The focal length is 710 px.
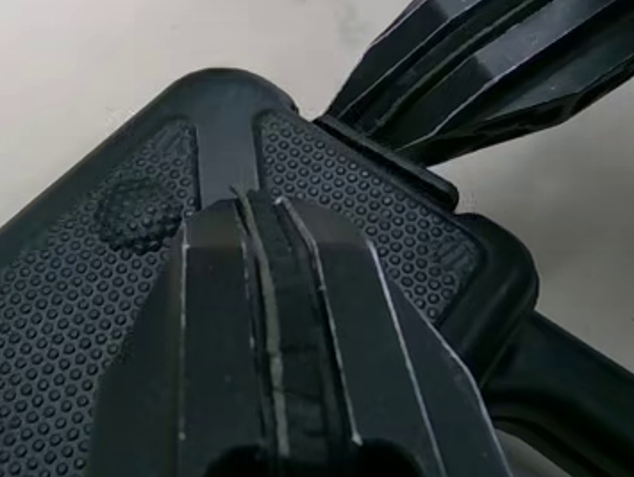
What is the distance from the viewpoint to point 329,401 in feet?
0.198

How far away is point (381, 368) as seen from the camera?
0.204 ft

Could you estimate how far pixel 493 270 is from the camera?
10.8cm

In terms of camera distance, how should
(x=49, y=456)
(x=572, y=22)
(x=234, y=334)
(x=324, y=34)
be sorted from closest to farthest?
1. (x=234, y=334)
2. (x=49, y=456)
3. (x=572, y=22)
4. (x=324, y=34)

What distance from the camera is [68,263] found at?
0.103 metres

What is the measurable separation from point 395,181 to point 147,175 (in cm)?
4.0

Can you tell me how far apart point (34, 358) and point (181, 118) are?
0.150 feet

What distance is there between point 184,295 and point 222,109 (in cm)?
5.9

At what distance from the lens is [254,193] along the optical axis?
0.287ft

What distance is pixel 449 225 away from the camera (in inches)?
4.31

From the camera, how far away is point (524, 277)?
0.109 meters

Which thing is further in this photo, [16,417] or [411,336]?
[16,417]

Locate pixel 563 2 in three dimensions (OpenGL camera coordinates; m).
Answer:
(0.041, 0.039, -0.119)

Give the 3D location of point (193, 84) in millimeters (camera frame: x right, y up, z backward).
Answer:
(-22, 27, -120)

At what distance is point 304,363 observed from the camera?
0.062m

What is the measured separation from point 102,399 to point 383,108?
79 millimetres

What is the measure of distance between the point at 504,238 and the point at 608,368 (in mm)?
27

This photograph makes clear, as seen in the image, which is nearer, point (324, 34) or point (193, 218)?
point (193, 218)

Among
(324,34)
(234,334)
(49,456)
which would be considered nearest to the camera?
(234,334)

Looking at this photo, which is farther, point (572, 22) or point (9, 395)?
point (572, 22)

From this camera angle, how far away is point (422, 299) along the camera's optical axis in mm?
105

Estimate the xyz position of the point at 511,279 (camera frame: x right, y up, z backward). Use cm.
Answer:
(2.9, -0.6, -10.8)

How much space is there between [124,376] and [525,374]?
0.071m
